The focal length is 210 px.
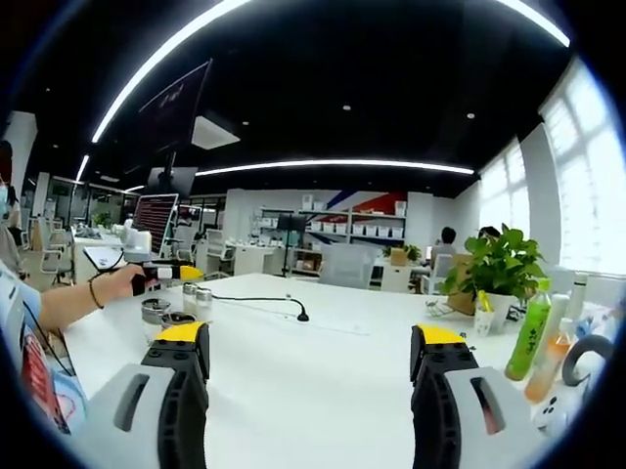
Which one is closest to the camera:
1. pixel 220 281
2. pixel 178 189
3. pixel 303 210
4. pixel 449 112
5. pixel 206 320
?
pixel 206 320

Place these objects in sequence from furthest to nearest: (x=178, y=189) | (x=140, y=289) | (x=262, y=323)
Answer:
(x=178, y=189) → (x=262, y=323) → (x=140, y=289)

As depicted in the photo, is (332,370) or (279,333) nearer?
(332,370)

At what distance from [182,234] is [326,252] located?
2.031 metres

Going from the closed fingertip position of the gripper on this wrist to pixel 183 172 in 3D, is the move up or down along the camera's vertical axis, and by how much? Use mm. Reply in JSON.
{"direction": "up", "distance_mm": 671}

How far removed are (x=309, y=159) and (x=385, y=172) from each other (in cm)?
195.9

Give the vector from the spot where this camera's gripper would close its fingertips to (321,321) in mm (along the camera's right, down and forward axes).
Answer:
(20, 217, 468)

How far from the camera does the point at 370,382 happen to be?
0.956ft

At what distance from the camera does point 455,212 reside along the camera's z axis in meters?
4.320

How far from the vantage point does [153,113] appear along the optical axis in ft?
1.869

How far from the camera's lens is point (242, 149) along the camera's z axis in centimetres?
371.0

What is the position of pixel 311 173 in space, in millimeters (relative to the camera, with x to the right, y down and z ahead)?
(13, -1524, 5057)

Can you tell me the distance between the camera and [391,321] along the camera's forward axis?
61.6 centimetres

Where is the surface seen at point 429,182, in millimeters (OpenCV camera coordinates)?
(2976, -1294, 4448)

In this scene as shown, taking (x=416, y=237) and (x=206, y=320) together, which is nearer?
(x=206, y=320)

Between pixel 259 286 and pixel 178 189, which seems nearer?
pixel 259 286

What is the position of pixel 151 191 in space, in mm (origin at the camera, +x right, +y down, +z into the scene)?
(-1501, -393, 1485)

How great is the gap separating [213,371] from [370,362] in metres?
0.311

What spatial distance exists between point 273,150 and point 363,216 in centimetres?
271.0

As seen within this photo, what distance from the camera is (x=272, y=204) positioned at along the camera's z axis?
557.5cm

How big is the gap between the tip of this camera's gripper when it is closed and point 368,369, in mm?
317

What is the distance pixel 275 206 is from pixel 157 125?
198.82 inches

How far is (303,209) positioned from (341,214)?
3.344 ft

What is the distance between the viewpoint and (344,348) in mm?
430

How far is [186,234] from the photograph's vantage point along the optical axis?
8.124 feet

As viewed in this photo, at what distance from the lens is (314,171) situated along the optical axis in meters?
4.924

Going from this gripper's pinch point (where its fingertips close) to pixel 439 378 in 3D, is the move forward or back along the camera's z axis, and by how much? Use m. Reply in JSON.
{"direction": "back", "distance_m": 0.073}
